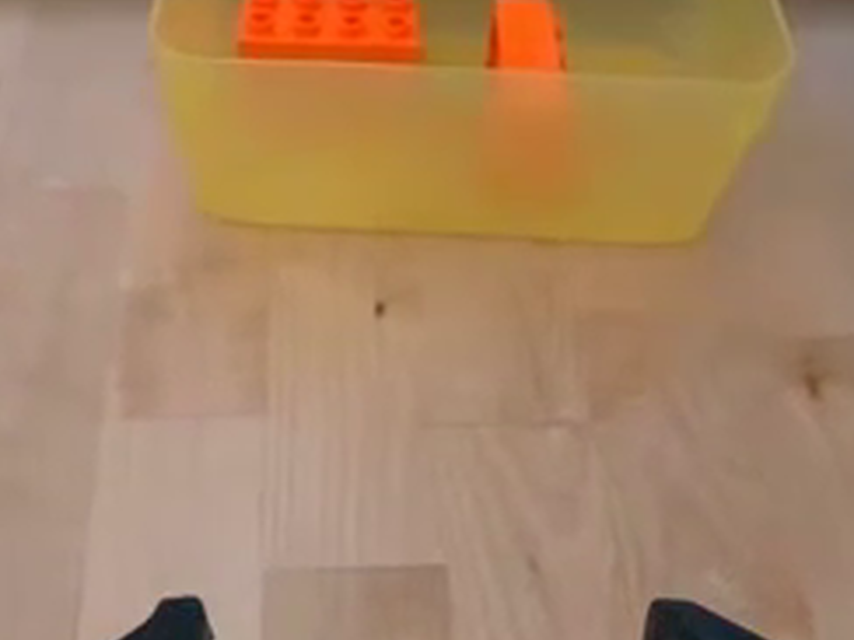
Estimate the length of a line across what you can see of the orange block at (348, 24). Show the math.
Physical size ≈ 6.2 cm
Edges: (239, 21), (417, 27)
Apparent size = sqrt((417 - 239)^2 + (27 - 21)^2) = 178 px
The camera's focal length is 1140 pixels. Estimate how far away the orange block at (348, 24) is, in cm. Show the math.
Distance = focal length * physical size / apparent size = 1140 * 6.2 / 178 = 39.7 cm
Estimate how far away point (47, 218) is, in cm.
37.1
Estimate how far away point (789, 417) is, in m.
0.325
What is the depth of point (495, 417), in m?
0.324
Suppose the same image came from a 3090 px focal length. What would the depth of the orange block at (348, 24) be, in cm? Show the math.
Distance = focal length * physical size / apparent size = 3090 * 6.2 / 178 = 107.6 cm
